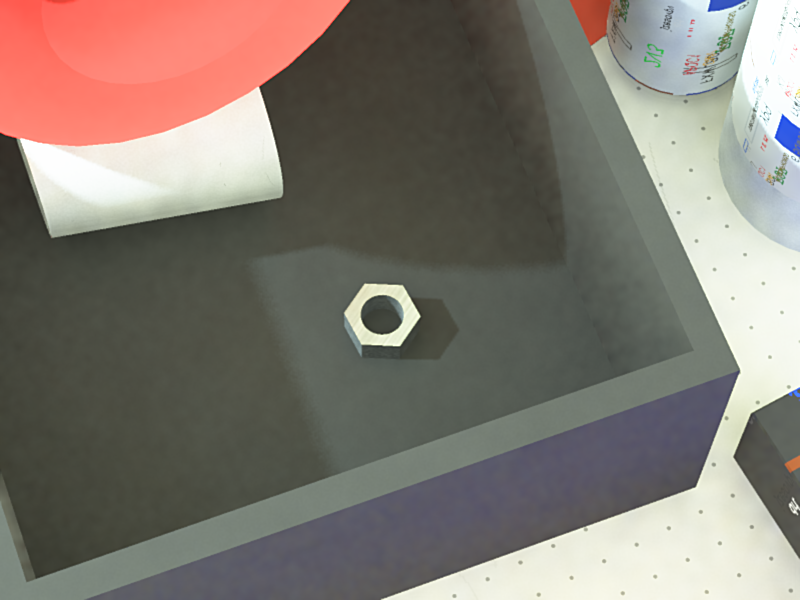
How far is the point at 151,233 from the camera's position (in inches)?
37.84

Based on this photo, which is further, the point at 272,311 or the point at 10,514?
the point at 272,311

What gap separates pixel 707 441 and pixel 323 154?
20.7 centimetres

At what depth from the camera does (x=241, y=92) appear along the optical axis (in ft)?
2.76

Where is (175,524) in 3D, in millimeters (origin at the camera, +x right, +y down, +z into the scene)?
(-85, 85, 912)

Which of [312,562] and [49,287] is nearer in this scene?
[312,562]

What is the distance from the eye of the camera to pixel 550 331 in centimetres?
94.6

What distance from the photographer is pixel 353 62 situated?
99.4 centimetres

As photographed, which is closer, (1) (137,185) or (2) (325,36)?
(1) (137,185)

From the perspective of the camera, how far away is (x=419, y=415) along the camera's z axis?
931 millimetres

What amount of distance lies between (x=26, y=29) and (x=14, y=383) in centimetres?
13.7

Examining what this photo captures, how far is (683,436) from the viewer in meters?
0.86

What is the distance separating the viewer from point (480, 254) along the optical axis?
0.96 m

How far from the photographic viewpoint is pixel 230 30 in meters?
0.89

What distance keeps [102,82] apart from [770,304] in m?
0.28

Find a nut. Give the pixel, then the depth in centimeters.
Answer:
(388, 301), 94.2 centimeters

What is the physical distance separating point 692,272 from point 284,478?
0.618ft

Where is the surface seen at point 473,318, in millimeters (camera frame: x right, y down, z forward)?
(29, 7, 948)
